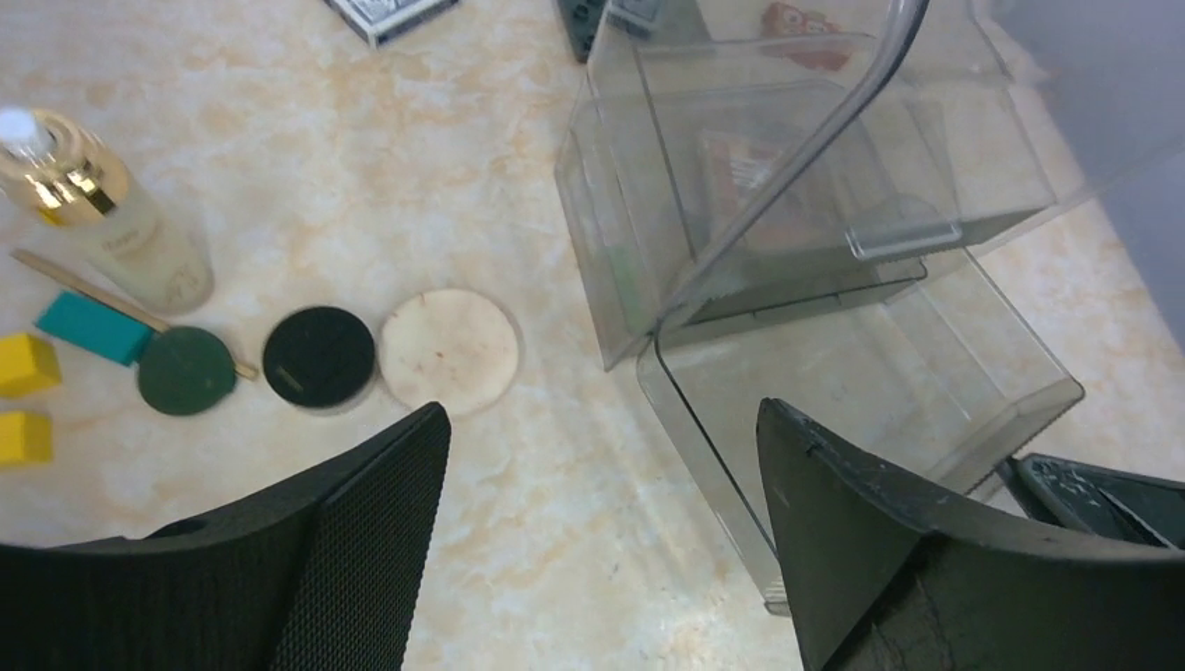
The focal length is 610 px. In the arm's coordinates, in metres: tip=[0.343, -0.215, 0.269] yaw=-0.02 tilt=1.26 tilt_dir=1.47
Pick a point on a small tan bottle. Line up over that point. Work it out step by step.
Small tan bottle: at (63, 175)
Going straight down, the gripper lands at: (507, 511)
Error right in the picture ≈ -0.201 m
Error up in the picture ≈ 0.112 m
Picture right, in the arm's axes = (cos(yaw), sin(yaw)) = (cos(-0.02), sin(-0.02)) = (1.000, -0.020)
Picture up, in the arm's axes = (-sin(yaw), cos(yaw)) = (0.020, 1.000)
Move = error right × picture right + error up × picture up = -0.201 × (1.000, -0.020) + 0.112 × (0.020, 1.000) = (-0.199, 0.116) m
Goal = tip + move = (0.343, -0.215) + (-0.199, 0.116) = (0.144, -0.099) m
Distance to move = √((-0.199)² + 0.116²) = 0.230 m
Lined up to begin with (within 0.02 m)? 0.230 ≥ 0.02, so no
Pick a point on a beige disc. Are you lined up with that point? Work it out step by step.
Beige disc: at (450, 341)
Going straight down, the gripper lands at: (507, 511)
Error right in the picture ≈ -0.044 m
Error up in the picture ≈ 0.101 m
Picture right, in the arm's axes = (cos(yaw), sin(yaw)) = (cos(-0.02), sin(-0.02)) = (1.000, -0.020)
Picture up, in the arm's axes = (-sin(yaw), cos(yaw)) = (0.020, 1.000)
Move = error right × picture right + error up × picture up = -0.044 × (1.000, -0.020) + 0.101 × (0.020, 1.000) = (-0.042, 0.102) m
Goal = tip + move = (0.343, -0.215) + (-0.042, 0.102) = (0.301, -0.113) m
Distance to move = √((-0.042)² + 0.102²) = 0.110 m
Lined up (within 0.02 m)? 0.110 ≥ 0.02, so no
